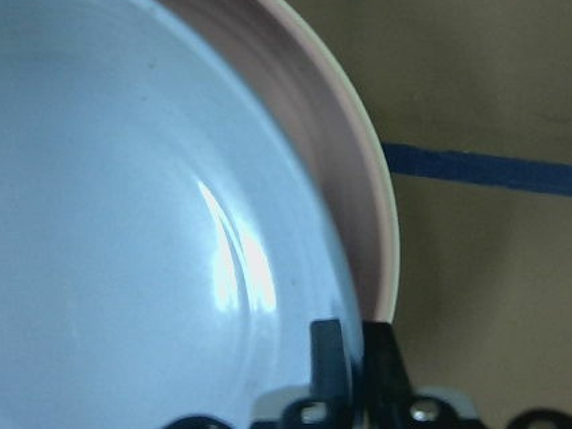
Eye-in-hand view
- What two moves in the plane perpendicular to the gripper's axis would put the TCP in line with the blue plate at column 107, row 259?
(A) right: 7.5 centimetres, up: 1.5 centimetres
(B) left: 7.5 centimetres, up: 1.5 centimetres
- B
- Quick check: fingertips to the blue plate, along the approach axis, how far?
(A) 4.2 centimetres
(B) 8.2 centimetres
(C) 31.2 centimetres
(D) 16.0 centimetres
- A
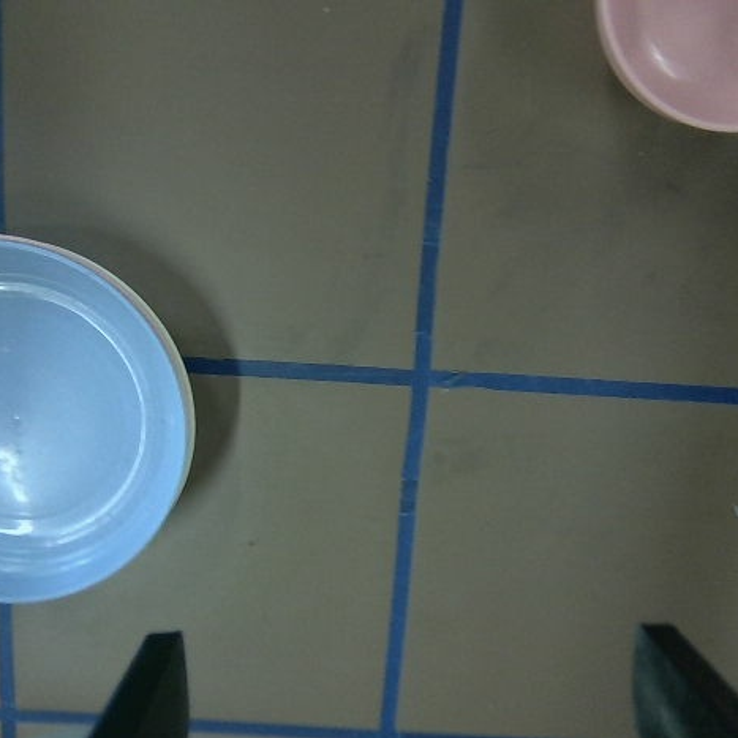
- What two moves in the plane perpendicular to the gripper's axis would put the TCP in line with the pink plate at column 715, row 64?
(A) left: 17.9 centimetres, down: 20.3 centimetres
(B) right: 17.9 centimetres, up: 20.3 centimetres
(C) right: 17.9 centimetres, down: 20.3 centimetres
(D) left: 17.9 centimetres, up: 20.3 centimetres
- B
- Quick check: fingertips to the pink plate, along the approach axis, how far?
(A) 24.2 centimetres
(B) 48.1 centimetres
- A
